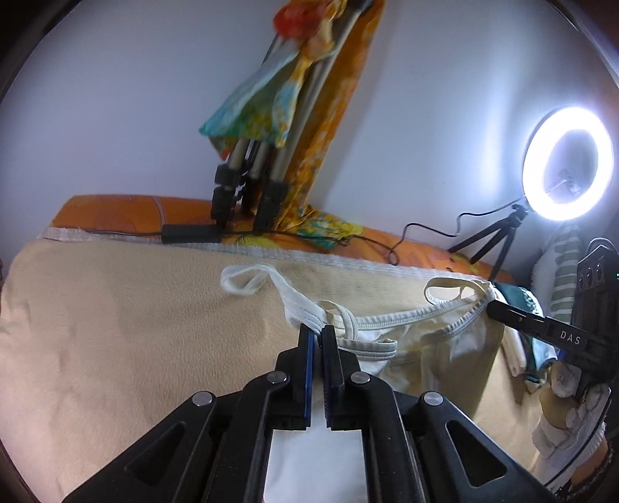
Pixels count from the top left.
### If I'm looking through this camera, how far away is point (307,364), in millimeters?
About 86 mm from the camera.

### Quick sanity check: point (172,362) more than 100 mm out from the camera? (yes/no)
Yes

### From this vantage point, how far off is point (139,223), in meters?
Point (139,223) sits about 0.22 m away.

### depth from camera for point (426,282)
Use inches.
13 in from the camera.

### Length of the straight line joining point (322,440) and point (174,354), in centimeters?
approx 13 cm

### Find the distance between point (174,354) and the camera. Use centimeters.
Maybe 15 cm.

